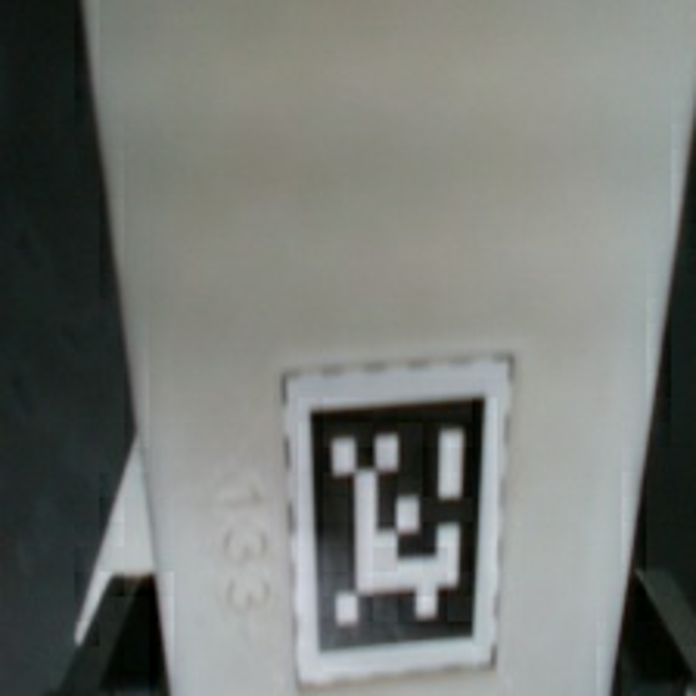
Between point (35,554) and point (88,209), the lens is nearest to point (88,209).
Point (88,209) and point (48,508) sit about 90 millimetres from each other.
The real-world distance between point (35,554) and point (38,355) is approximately 62 millimetres.
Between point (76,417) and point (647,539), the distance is 286 millimetres.
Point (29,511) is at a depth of 240 millimetres.
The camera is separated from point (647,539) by 256 millimetres.
